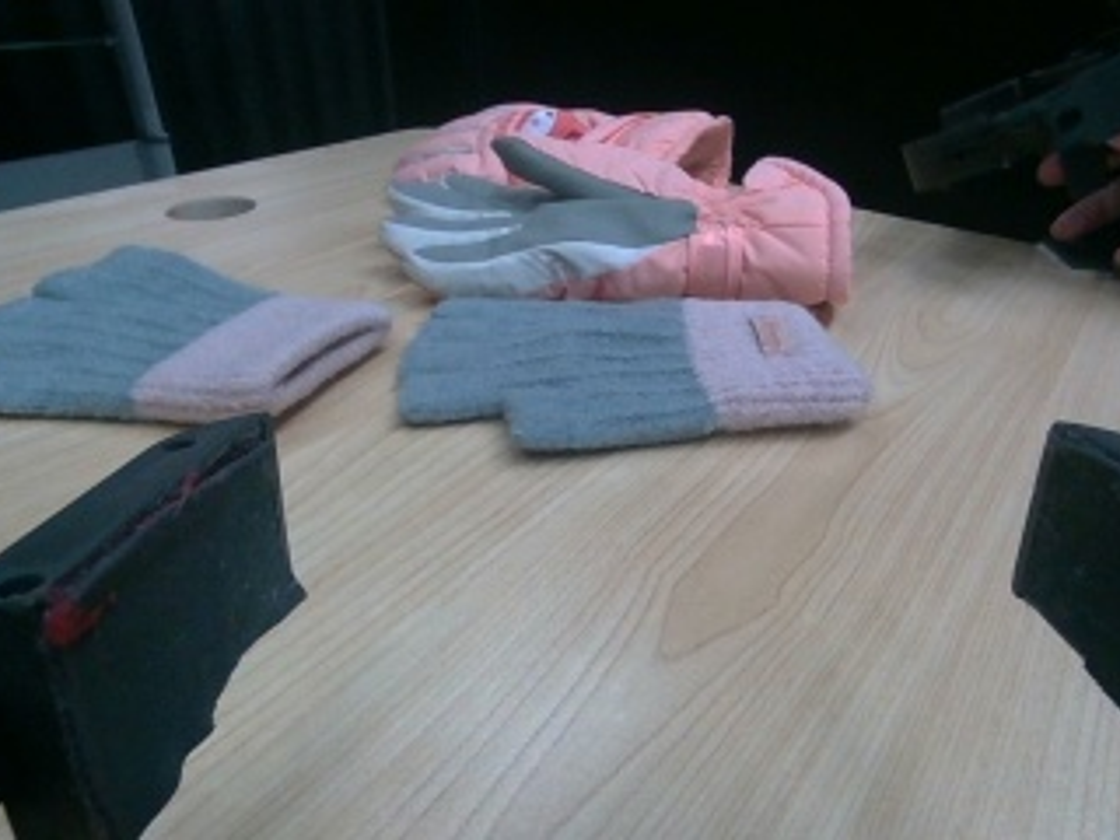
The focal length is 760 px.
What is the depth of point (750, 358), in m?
0.26
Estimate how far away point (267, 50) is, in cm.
176.8
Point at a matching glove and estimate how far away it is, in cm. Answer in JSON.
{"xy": [621, 232], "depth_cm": 31.8}
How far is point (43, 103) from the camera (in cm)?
165.7
